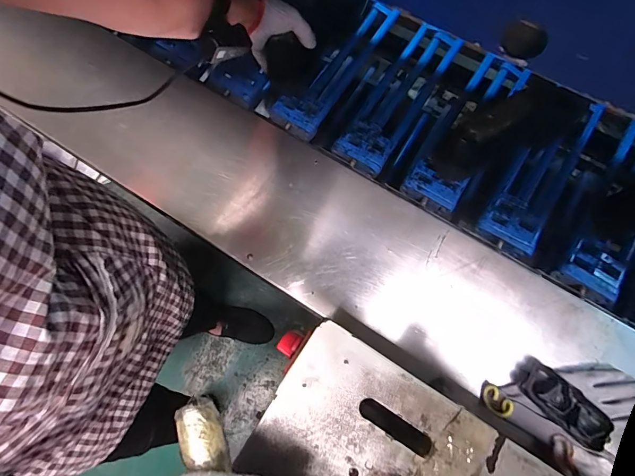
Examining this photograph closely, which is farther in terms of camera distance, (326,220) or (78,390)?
(326,220)

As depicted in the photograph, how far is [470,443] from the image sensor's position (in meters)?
0.355

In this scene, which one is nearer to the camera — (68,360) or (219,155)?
(68,360)

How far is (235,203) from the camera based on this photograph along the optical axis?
1.969 feet

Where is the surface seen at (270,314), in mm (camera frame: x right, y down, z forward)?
(-160, 260, 1242)

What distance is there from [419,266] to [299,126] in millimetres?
326

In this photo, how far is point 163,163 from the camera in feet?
2.080

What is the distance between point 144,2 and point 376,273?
1.413ft

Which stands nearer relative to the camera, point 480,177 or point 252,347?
point 480,177

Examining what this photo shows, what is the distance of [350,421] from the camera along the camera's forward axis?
0.363 metres

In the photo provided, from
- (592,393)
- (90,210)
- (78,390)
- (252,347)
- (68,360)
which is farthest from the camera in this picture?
(252,347)

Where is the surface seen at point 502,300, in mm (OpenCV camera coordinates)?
(273, 93, 540)

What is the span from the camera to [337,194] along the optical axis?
1.921ft

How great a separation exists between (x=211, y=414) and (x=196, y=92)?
55.5 cm

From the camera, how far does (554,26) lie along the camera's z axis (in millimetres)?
223

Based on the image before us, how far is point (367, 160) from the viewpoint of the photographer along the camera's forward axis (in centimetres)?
63.5

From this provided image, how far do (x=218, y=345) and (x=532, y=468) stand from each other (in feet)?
3.396

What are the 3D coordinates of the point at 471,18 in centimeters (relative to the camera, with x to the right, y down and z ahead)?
(10.4, -14.8, 24.7)

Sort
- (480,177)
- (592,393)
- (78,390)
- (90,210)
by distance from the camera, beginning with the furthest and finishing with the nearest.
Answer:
(480,177) → (592,393) → (90,210) → (78,390)

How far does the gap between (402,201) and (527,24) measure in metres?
0.364

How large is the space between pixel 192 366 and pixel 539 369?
1026 millimetres

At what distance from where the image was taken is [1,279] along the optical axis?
20.9 cm

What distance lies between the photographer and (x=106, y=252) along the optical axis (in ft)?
1.199
